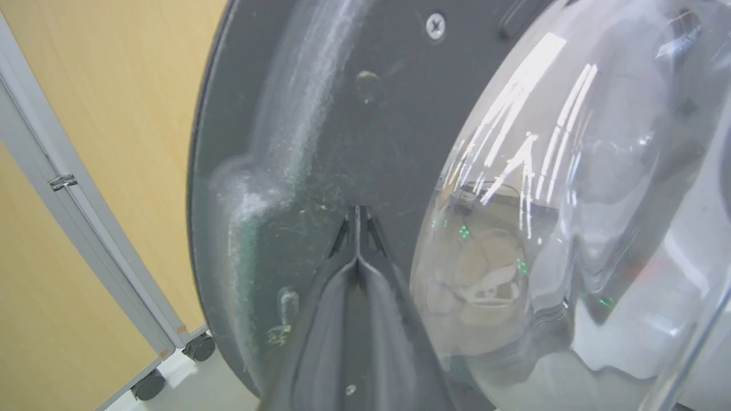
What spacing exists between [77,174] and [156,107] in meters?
0.178

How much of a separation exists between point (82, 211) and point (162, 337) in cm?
34.6

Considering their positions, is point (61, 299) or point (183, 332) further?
point (183, 332)

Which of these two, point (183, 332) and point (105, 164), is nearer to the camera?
point (105, 164)

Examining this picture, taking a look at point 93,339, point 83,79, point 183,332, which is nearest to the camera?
point 83,79

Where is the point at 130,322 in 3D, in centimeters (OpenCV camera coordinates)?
(-49.8, 26.6, 58.0)

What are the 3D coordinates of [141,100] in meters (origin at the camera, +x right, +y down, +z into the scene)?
(-0.414, -0.185, 0.510)

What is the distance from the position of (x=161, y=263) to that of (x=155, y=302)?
3.71 inches

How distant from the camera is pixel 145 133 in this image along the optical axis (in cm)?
52.7

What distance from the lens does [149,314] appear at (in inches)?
23.91

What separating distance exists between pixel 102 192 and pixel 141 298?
24.4 centimetres

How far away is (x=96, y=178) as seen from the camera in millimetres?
487

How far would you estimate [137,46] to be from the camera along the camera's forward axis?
0.482m

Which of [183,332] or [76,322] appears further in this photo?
[183,332]

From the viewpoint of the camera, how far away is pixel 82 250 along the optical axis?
19.39 inches

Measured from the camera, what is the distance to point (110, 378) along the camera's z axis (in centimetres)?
56.9

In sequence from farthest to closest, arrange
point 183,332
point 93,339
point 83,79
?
point 183,332, point 93,339, point 83,79

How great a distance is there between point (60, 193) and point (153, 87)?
24.6 cm

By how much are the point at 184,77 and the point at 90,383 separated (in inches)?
26.03

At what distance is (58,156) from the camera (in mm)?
442

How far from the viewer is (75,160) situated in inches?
18.14

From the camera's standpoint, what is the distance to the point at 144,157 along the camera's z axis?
0.534m

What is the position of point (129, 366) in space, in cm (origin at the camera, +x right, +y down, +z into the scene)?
(-51.9, 37.4, 59.4)
